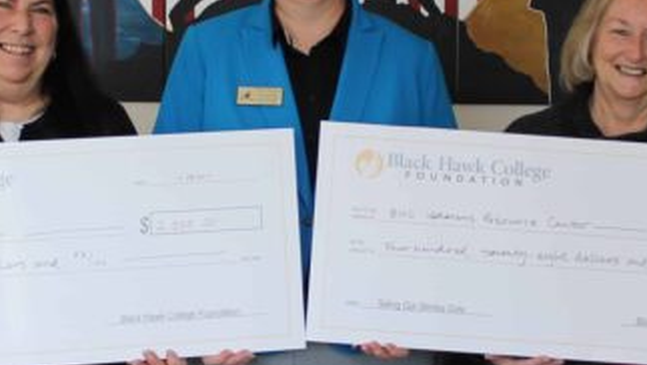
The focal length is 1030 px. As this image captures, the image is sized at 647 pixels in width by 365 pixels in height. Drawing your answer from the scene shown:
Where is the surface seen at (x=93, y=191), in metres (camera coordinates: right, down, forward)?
(-0.37, 0.01, 1.66)

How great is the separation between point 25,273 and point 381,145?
614 mm

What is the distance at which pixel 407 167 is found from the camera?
1.69 m

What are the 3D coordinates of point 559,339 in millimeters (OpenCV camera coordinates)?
(386, 257, 1682)

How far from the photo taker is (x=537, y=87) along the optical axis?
119 inches

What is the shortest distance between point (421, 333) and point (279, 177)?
0.35 m

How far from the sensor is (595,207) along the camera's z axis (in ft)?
5.53

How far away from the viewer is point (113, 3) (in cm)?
298

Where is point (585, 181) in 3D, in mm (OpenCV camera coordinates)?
(428, -2, 1680)

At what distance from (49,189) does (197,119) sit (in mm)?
293

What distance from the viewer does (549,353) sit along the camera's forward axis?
1677 millimetres

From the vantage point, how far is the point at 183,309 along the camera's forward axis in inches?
67.0

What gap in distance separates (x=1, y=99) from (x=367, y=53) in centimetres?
62

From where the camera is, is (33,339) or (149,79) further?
(149,79)

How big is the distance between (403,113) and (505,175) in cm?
22

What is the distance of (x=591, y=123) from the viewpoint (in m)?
1.72

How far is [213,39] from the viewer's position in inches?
70.3

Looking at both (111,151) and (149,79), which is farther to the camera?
(149,79)

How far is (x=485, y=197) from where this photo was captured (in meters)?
1.69

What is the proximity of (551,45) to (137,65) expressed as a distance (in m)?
1.21
